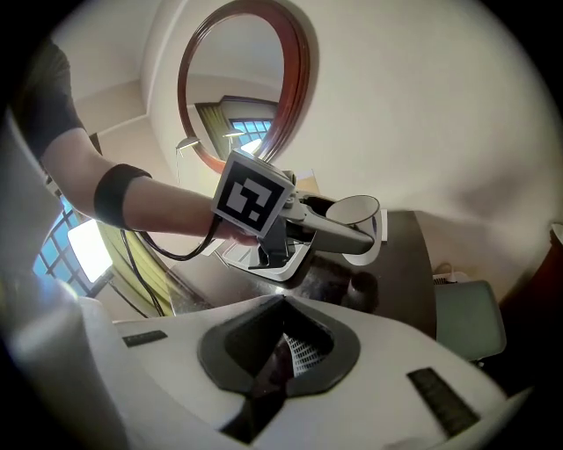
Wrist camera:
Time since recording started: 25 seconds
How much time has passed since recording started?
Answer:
25 seconds
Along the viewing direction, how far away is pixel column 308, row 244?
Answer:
149 mm.
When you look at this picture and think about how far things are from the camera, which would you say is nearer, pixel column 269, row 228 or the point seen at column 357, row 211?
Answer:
Pixel column 269, row 228.
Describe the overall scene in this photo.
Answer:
A fisheye view shows a room with a dark table against a pale wall, and a round wood-framed mirror hanging above it. A person's arm with a black band reaches in from the left toward a device with a black-and-white square marker on it. A white casing with a dark opening fills the bottom of the view, and a window with a yellow-green curtain is on the left.
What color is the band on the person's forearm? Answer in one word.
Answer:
Black
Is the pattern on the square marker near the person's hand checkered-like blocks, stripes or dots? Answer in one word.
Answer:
Blocks
